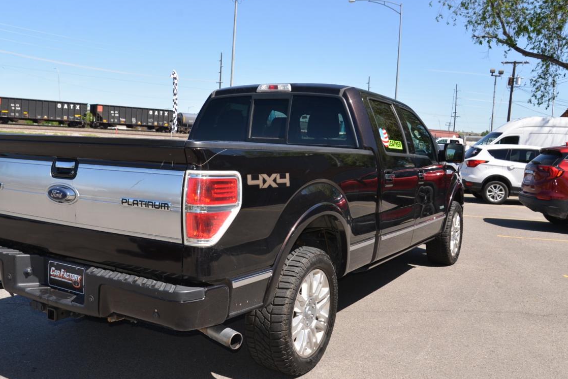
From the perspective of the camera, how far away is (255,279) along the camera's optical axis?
3218mm

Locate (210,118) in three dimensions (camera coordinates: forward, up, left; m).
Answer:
(5.59, 0.72, 0.75)

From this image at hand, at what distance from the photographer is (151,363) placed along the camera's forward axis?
3.91 m

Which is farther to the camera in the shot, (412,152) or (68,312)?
(412,152)

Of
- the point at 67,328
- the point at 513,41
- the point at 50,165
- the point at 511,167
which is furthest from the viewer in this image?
the point at 513,41

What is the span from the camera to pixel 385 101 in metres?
5.50

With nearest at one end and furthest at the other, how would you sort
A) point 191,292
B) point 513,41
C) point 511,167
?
point 191,292 → point 511,167 → point 513,41

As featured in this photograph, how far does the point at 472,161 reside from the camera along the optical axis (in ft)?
50.4

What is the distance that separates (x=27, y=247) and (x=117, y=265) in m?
0.90

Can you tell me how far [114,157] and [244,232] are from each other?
855mm

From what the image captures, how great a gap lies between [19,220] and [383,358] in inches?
109

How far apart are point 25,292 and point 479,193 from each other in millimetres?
14383

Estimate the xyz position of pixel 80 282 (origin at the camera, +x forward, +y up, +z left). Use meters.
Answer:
(3.22, -0.55, 1.20)

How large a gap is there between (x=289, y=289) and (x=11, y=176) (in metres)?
1.99

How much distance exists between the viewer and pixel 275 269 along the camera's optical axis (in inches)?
134

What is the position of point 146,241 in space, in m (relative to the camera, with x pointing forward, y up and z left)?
(3.00, -0.28, 0.75)

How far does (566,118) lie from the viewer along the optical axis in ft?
63.1

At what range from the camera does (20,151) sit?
3.59 metres

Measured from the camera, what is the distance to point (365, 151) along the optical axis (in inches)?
182

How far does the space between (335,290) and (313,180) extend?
884 millimetres

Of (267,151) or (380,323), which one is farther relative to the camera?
(380,323)

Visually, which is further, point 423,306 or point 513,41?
point 513,41

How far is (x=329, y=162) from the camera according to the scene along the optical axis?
12.8ft
